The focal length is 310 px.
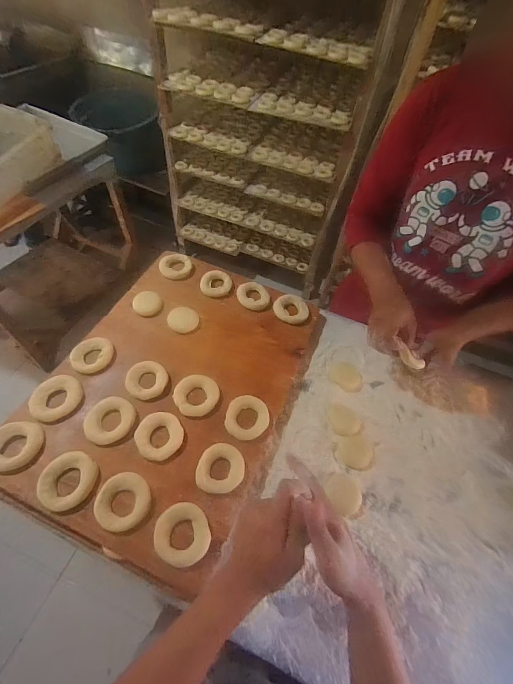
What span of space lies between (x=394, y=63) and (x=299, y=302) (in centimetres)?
94.3

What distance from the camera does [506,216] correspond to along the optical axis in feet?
1.788

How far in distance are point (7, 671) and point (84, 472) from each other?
3.863 feet

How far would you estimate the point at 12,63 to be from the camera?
179.4 centimetres

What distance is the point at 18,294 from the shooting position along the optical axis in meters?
1.671

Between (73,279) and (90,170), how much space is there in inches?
23.60

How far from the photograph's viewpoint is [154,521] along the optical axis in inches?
18.54

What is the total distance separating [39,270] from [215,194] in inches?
43.10

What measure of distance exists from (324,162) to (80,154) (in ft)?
3.617

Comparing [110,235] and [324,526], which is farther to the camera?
[110,235]

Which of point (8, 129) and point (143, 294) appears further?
point (8, 129)

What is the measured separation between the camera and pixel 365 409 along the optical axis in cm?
63.4

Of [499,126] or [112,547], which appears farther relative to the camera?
[499,126]

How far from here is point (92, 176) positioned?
1.451 meters

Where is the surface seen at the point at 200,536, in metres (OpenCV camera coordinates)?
(-0.085, 0.294, 0.462)

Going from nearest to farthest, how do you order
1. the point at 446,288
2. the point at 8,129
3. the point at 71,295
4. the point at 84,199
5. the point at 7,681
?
1. the point at 446,288
2. the point at 7,681
3. the point at 8,129
4. the point at 71,295
5. the point at 84,199

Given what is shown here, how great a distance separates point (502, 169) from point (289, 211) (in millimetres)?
1212

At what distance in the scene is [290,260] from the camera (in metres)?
1.857

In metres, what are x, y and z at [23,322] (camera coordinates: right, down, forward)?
(-1.235, -0.103, 1.623)

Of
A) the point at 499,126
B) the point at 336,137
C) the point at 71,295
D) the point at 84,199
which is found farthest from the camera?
the point at 84,199

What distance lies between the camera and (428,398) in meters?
0.652

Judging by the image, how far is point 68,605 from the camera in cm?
116.7

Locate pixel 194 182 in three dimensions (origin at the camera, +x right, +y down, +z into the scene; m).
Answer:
(-0.352, -0.900, 1.726)
